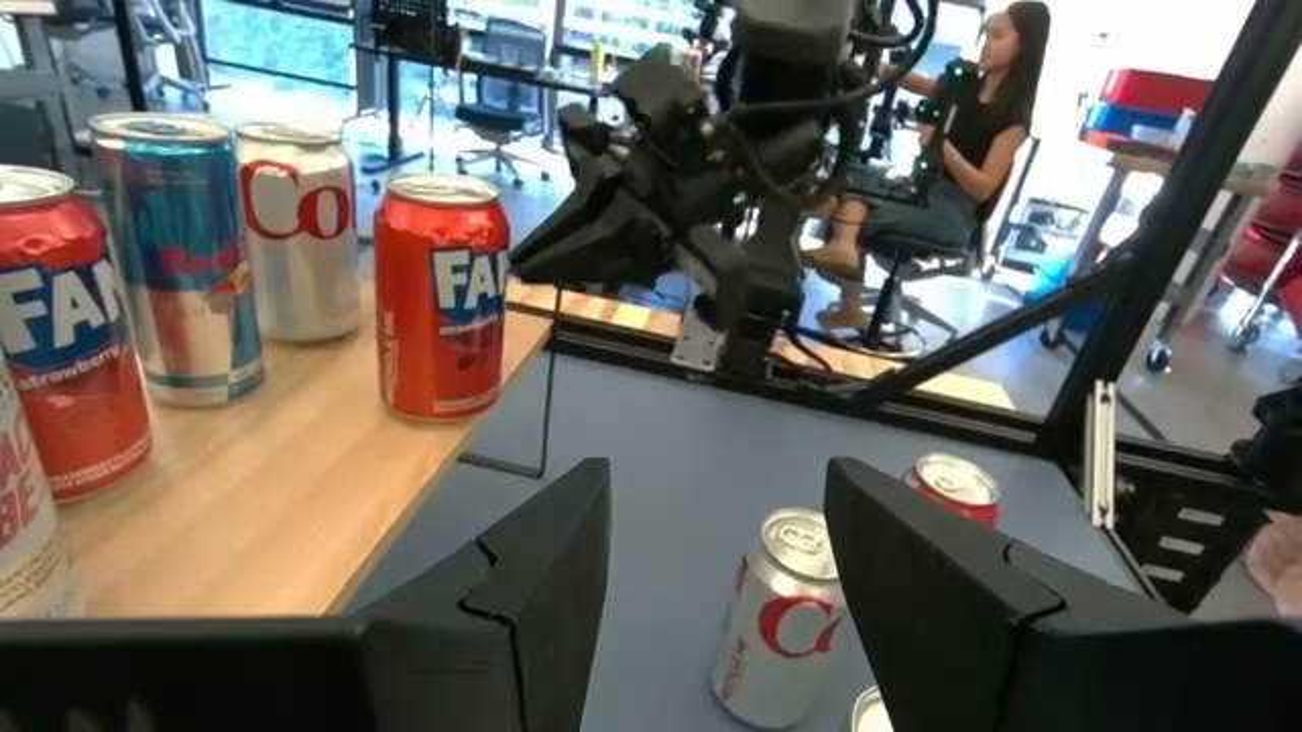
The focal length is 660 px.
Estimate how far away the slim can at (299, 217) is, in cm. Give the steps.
Real size ≈ 12.4 cm
Endpoints: (291, 128), (311, 340)
Size in pixels = √((311 − 291)² + (340 − 128)²) = 213 px
Depth = focal length × real size ÷ size in pixels = 660 × 12.4 ÷ 213 = 38.4 cm
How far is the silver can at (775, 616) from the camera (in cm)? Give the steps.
Real size ≈ 5.8 cm
Endpoints: (731, 604), (835, 632)
Size in pixels = √((835 − 731)² + (632 − 604)²) = 108 px
Depth = focal length × real size ÷ size in pixels = 660 × 5.8 ÷ 108 = 35.4 cm
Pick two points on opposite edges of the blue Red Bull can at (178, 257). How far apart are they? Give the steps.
Real size ≈ 14.0 cm
Endpoints: (159, 115), (199, 405)
Size in pixels = √((199 − 159)² + (405 − 115)²) = 293 px
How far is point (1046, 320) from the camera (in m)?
0.672
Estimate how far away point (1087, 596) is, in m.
0.061
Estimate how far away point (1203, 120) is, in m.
0.571
